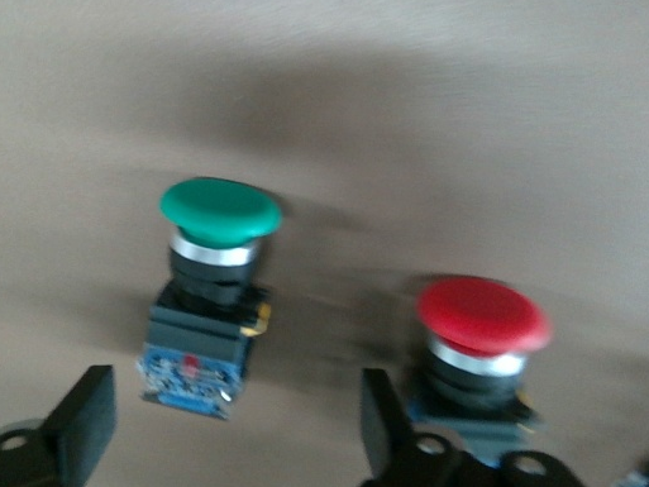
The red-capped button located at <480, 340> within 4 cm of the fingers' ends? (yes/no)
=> no
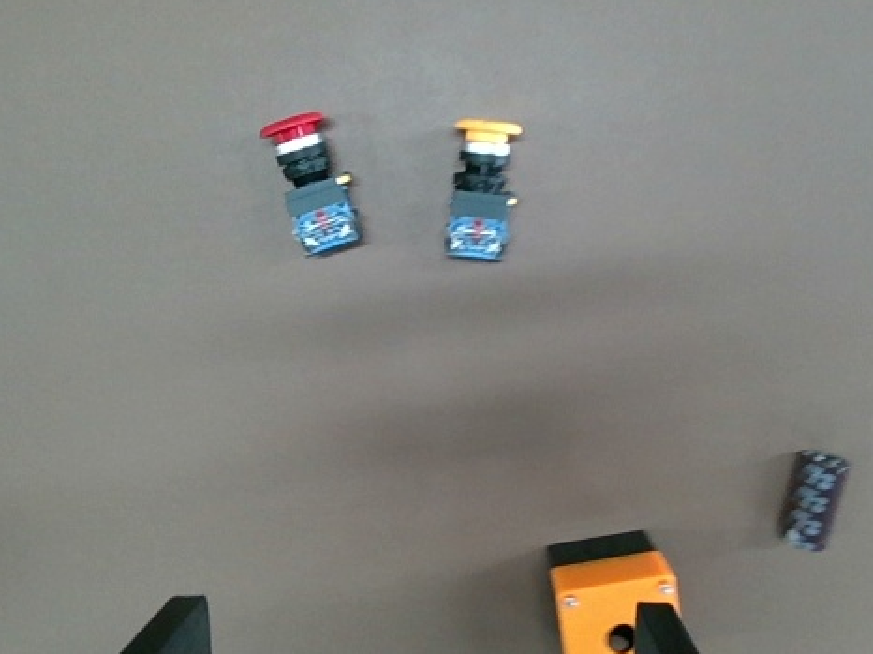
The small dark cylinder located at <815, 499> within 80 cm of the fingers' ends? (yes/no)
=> yes
